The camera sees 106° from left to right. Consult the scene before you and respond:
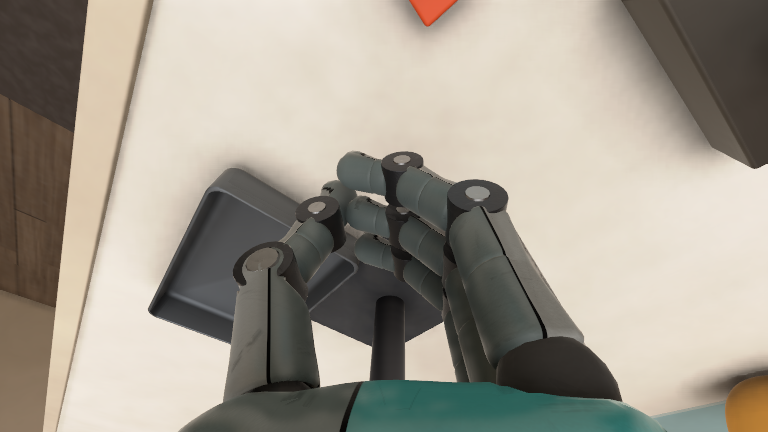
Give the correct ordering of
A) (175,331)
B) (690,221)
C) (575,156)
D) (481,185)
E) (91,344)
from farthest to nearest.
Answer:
(91,344)
(175,331)
(690,221)
(575,156)
(481,185)

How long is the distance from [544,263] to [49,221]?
2.415 m

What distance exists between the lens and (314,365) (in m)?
0.067

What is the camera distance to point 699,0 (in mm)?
115

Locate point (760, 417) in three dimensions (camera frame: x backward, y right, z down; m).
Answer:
(-0.321, 0.419, 0.224)

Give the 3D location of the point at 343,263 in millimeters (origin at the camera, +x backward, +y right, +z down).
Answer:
(-256, -36, 42)

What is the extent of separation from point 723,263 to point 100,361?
0.756 metres

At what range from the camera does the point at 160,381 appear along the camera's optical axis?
0.468m

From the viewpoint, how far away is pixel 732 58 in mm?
127

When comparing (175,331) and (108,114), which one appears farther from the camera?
(175,331)

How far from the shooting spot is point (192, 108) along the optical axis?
0.184m

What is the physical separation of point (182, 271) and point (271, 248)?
25.6 centimetres

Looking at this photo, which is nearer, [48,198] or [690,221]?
[690,221]

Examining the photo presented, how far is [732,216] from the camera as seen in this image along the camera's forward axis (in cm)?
21.4

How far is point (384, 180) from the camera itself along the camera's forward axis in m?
0.092

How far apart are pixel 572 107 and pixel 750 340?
1.228 ft

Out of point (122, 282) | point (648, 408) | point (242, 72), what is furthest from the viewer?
point (648, 408)

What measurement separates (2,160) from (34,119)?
14.90 inches

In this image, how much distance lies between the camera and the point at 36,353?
6.519ft

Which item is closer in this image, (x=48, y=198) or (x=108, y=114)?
(x=108, y=114)

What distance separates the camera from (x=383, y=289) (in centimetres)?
26.5

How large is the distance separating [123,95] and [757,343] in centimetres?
62.0

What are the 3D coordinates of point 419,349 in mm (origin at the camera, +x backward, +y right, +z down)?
(-361, 44, 167)
